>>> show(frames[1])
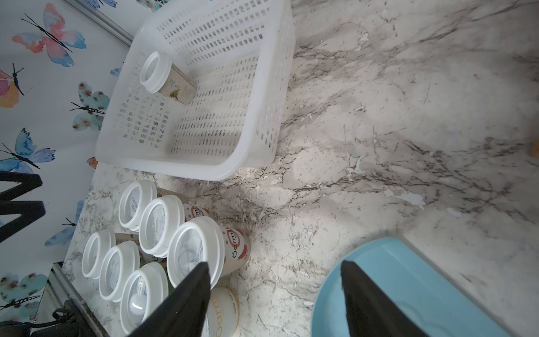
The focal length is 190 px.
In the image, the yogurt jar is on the left.
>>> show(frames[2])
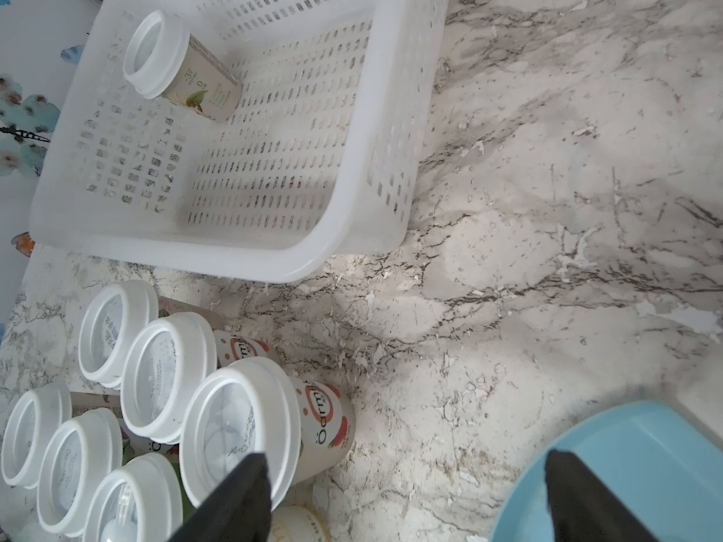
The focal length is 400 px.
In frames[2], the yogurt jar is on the left.
